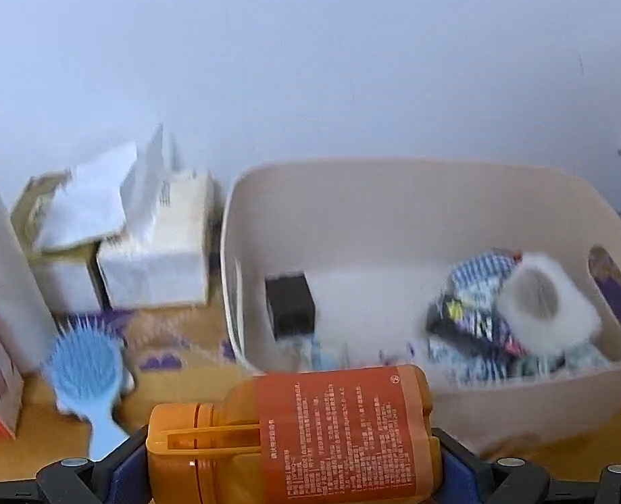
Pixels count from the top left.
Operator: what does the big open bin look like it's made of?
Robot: Smooth plastic
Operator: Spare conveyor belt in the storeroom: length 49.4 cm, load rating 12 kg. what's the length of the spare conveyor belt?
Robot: The spare conveyor belt is 49.4 cm long.
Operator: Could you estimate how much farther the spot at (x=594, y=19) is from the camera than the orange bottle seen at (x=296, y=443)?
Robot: 13.2 inches
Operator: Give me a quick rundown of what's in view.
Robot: A gripper at the bottom edge has an orange bottle with a printed label lying on its side. Behind it is a pale open bin holding a small dark block, some packets and a white ring-shaped item. To the left are a blue hairbrush and tissue boxes, with a plain pale wall at the back.
